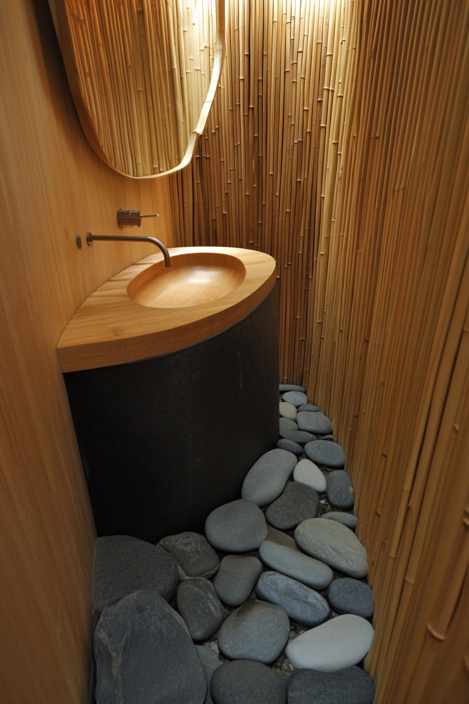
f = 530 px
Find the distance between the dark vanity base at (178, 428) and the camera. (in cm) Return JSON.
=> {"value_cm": 144.1}
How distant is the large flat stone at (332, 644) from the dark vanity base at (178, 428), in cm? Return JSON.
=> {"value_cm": 65.5}
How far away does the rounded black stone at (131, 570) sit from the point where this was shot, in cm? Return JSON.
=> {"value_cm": 137.6}
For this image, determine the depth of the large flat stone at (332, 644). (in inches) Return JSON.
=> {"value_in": 50.9}
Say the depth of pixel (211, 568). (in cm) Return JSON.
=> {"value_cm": 147.8}
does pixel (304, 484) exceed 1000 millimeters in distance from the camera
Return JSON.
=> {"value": true}
